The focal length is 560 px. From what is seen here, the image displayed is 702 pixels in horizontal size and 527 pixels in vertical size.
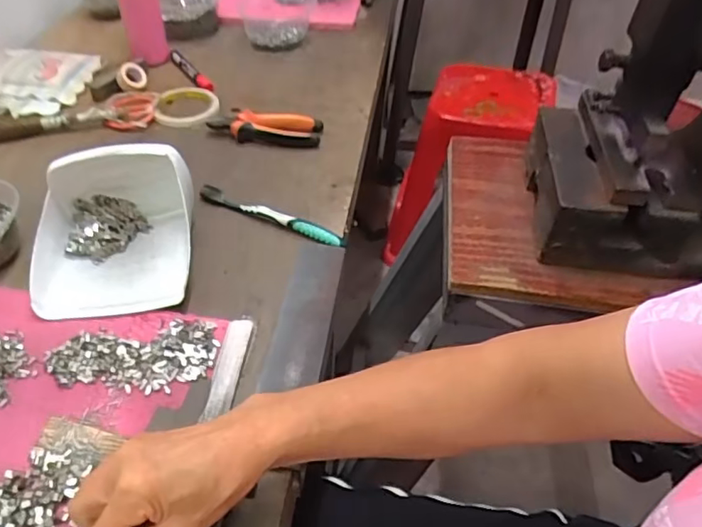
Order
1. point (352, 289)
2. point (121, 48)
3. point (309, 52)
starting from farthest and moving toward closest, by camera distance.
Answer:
1. point (352, 289)
2. point (121, 48)
3. point (309, 52)

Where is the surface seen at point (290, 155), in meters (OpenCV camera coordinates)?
(-0.080, -0.138, 0.712)

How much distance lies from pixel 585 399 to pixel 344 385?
0.510ft

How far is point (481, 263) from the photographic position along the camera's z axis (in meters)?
0.641

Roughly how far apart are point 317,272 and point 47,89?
0.542 metres

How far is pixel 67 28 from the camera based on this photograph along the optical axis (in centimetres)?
97.4

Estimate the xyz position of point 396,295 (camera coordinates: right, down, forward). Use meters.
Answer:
(0.079, 0.060, 1.063)

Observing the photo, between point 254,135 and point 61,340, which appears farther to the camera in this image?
point 254,135

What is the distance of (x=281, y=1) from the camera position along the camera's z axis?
1.055m

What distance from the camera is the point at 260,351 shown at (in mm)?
486

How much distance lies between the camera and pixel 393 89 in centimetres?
190.5

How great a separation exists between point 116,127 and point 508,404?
2.036 ft

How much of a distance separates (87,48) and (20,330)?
751 mm

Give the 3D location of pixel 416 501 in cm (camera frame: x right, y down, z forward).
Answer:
(6.4, 24.1, 57.4)

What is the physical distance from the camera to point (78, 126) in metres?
0.730

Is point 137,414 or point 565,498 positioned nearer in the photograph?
point 137,414

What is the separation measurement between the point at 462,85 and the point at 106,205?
3.533 ft

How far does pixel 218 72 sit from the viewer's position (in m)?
0.824

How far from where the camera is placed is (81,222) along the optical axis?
56.7 cm

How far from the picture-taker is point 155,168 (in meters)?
0.561

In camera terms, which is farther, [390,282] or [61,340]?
[390,282]

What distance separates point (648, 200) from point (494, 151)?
255mm

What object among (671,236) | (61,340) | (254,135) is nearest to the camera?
(61,340)
